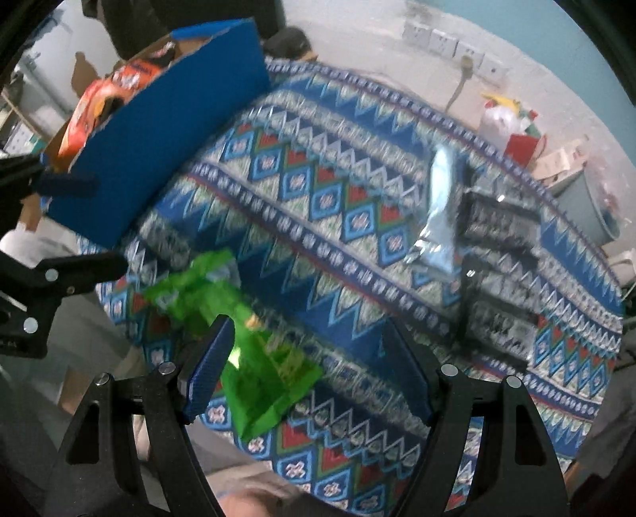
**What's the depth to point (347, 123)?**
24.2 centimetres.

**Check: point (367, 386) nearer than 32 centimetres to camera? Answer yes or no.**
Yes.

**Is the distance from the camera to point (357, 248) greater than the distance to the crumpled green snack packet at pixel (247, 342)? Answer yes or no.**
Yes.

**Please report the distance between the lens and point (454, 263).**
19.5 centimetres.

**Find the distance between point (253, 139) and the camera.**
23.1 centimetres.

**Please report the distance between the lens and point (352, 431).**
15.4 centimetres.

